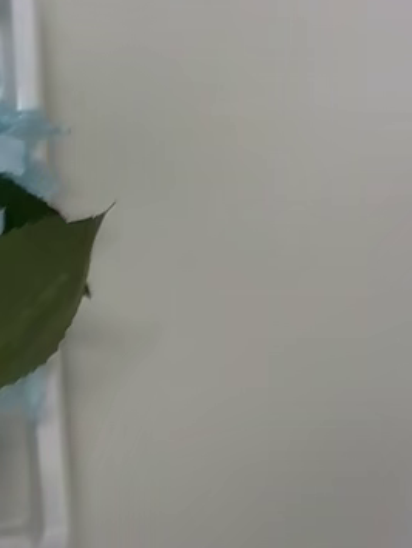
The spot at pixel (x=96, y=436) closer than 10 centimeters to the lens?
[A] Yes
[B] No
B

